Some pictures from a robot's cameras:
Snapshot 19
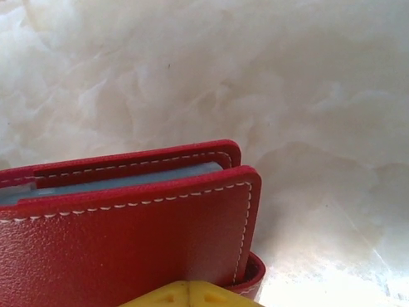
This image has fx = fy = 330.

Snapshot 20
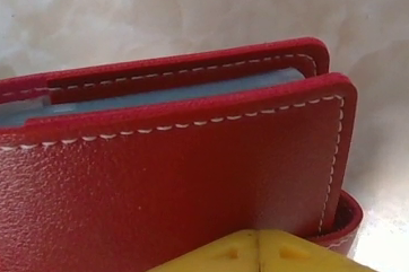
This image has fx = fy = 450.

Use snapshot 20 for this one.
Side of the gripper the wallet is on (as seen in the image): left
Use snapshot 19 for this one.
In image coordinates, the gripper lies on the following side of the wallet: right.
